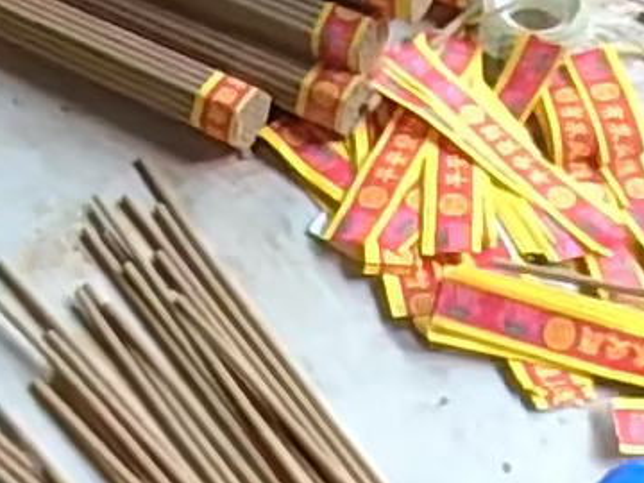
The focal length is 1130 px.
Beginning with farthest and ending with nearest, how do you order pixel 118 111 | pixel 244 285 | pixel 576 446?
pixel 118 111 → pixel 244 285 → pixel 576 446

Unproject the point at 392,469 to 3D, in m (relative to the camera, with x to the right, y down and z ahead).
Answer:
(0.023, 0.075, 0.380)

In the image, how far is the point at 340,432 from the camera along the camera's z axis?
1.270 ft

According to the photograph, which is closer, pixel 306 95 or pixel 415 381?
pixel 415 381

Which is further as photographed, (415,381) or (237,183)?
(237,183)

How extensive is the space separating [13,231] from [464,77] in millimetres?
193

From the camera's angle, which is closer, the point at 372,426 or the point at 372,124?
the point at 372,426

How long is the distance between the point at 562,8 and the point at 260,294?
187mm

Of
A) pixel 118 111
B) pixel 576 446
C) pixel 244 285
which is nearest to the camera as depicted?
pixel 576 446

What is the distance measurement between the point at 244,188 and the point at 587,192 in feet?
0.437

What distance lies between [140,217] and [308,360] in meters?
0.090

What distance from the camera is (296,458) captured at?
38.0 cm

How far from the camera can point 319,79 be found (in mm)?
445

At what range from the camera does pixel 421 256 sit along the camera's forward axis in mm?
420

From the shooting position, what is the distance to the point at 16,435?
38.5 cm

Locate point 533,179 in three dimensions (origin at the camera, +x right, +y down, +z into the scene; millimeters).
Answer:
(81, -24, 440)

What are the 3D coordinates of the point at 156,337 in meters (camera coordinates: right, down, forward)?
(-0.060, 0.034, 0.407)

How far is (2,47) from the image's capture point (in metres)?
0.487

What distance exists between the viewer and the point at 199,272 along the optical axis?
0.424 metres

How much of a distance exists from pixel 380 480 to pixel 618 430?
79 millimetres

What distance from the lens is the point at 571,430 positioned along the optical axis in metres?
0.386

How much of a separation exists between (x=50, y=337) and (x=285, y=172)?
0.372 feet

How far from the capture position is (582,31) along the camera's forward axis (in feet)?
1.597
